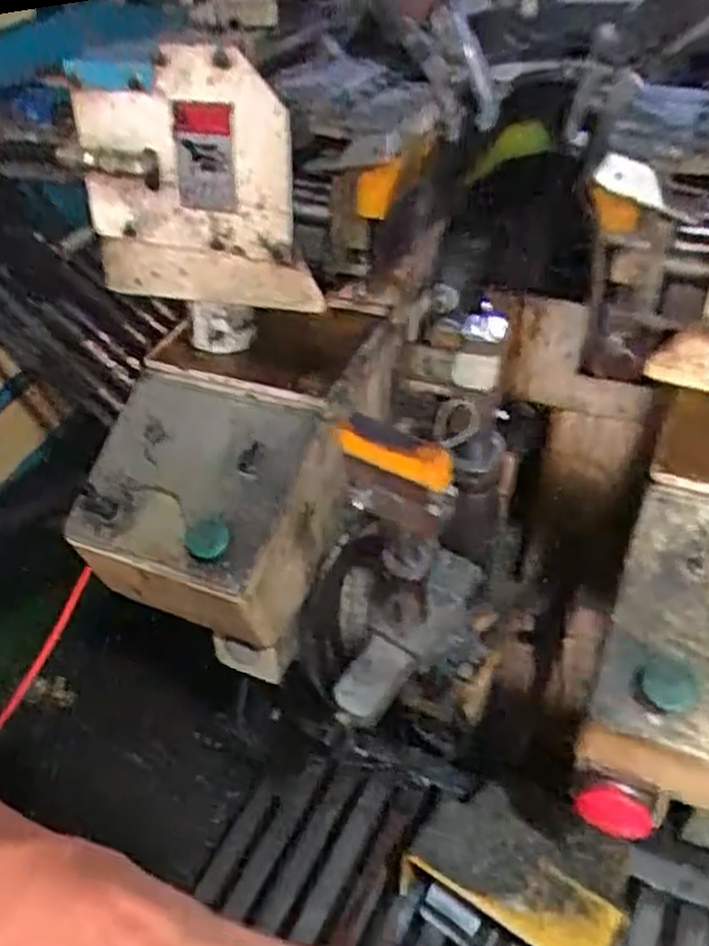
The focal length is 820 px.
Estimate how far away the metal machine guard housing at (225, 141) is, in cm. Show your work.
Endpoints: (196, 42), (196, 301)
Actual span ≈ 21.4 cm
Span in pixels = 301 - 42 = 259 px
Distance from the camera = focal length × actual span / span in pixels = 820 × 21.4 / 259 = 67.8 cm
